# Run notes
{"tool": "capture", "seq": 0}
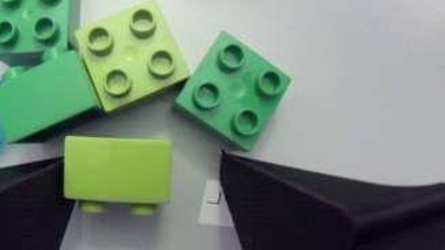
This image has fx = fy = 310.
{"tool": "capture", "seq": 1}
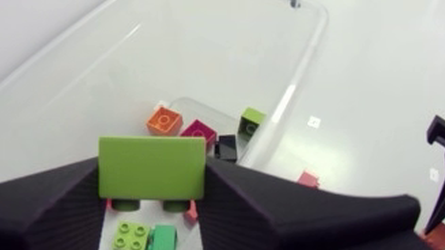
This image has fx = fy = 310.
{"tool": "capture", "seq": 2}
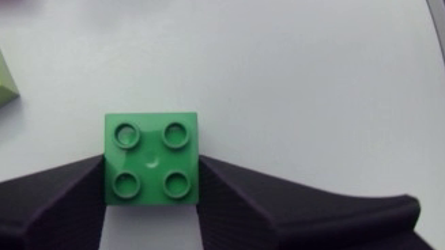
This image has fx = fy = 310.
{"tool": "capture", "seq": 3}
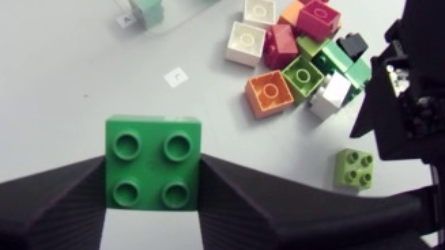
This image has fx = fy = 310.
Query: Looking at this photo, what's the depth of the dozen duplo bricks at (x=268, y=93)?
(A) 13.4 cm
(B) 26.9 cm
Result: B
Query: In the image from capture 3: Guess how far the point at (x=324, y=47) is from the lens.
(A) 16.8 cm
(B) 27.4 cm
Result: B
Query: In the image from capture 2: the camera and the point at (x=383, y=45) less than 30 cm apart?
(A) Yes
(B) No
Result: A
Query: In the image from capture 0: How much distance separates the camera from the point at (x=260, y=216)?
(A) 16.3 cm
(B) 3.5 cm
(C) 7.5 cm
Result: C
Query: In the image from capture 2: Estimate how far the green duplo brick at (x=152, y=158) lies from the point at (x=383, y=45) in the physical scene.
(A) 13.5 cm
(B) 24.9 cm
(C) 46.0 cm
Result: A
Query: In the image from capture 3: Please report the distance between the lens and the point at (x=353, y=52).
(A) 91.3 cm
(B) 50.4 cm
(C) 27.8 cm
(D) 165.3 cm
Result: C
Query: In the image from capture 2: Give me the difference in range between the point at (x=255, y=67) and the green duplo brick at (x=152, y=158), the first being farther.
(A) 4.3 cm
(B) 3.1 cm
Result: B
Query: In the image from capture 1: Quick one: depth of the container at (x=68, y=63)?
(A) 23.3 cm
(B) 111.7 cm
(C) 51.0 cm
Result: A
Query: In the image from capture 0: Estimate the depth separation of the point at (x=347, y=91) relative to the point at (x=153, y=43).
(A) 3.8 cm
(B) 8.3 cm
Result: A
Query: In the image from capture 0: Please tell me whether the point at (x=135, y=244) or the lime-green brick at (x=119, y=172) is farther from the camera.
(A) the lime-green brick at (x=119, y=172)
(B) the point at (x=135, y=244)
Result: B
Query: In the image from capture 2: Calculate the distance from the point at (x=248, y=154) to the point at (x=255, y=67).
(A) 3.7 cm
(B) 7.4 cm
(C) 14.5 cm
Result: A
